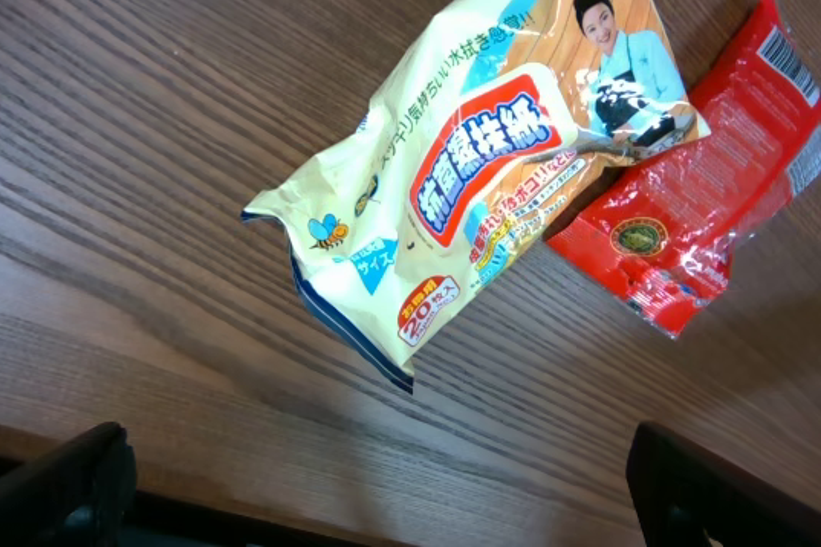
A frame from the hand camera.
- lateral correction for the red packet located at [650, 240]: right 0.147 m
- forward fingertip travel left to the white barcode located at [775, 51]: 0.201 m
- the yellow snack bag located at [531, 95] L/R of the gripper: right
- lateral correction for the white barcode located at [775, 51]: right
- wrist frame vert delta from the gripper's centerline to the white barcode located at [775, 51]: up 0.064 m
